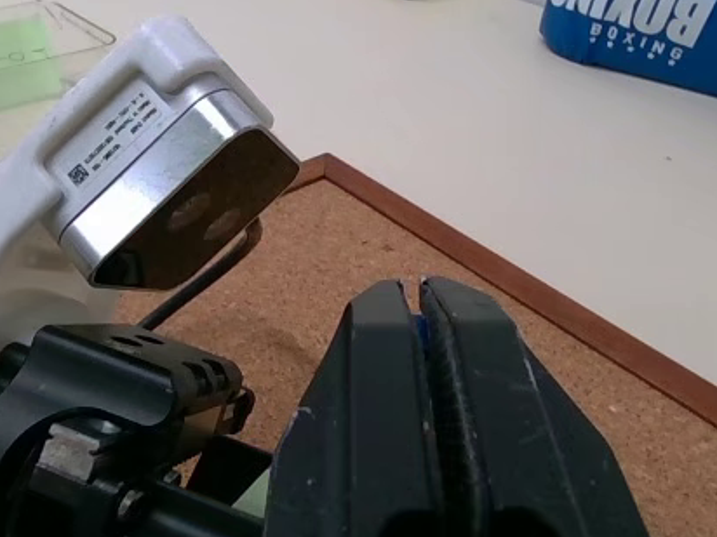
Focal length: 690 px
camera depth of pixel column 126, row 424: 10.9cm
pixel column 644, row 94 camera depth: 52.6cm
depth of pixel column 510, row 350: 7.6cm
pixel column 202, row 414 observed depth: 12.6cm
d(pixel column 399, row 351, pixel column 510, row 350): 1.2cm
measured distance pixel column 644, row 94 to pixel column 154, row 419: 51.3cm
Euclidean distance pixel column 157, row 480 to pixel column 202, row 414: 1.5cm
estimated depth of pixel column 399, row 351: 7.3cm
